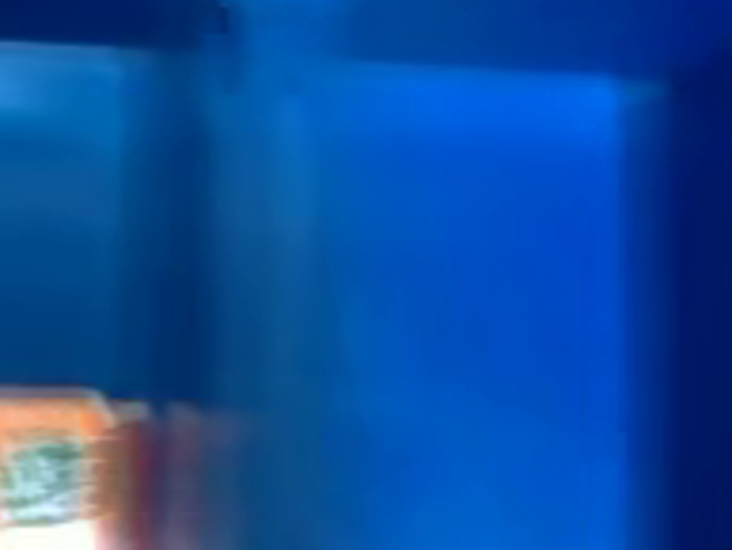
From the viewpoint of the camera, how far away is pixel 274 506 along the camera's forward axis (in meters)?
0.15

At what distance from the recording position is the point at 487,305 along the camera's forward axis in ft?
0.83

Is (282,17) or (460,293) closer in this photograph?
(282,17)

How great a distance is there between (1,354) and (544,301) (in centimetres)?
10.6

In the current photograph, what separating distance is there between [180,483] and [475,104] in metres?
0.11

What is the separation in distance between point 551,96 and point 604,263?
1.36 inches

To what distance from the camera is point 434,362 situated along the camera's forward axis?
246 millimetres

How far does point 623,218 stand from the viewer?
26.3 centimetres

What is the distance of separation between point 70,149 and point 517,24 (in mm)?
84

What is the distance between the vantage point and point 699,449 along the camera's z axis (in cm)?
23.6

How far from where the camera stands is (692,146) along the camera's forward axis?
25.1 cm

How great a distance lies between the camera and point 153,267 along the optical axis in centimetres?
22.2

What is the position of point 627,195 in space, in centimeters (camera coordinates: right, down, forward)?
(4.9, -1.5, 26.3)

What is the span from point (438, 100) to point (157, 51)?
5.7 cm

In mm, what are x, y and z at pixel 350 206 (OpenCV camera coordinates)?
(-4, -13, 248)

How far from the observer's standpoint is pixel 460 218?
254mm

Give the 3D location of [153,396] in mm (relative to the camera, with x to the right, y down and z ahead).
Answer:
(-36, 21, 211)

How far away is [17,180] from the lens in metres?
0.23

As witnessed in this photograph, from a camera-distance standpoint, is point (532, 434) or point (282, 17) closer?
point (282, 17)
